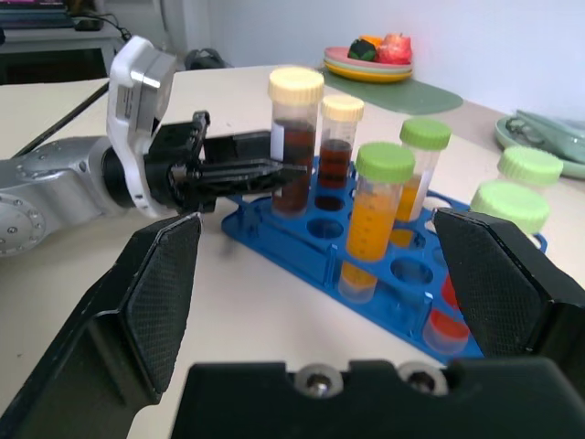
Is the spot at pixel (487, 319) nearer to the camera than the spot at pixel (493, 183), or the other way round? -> The spot at pixel (487, 319).
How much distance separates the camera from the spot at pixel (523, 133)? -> 524 millimeters.
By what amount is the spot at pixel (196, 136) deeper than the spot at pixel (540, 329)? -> 193 millimeters.
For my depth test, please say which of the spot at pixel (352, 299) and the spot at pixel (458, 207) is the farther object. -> The spot at pixel (458, 207).
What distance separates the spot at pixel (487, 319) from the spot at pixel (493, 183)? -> 151 millimeters.
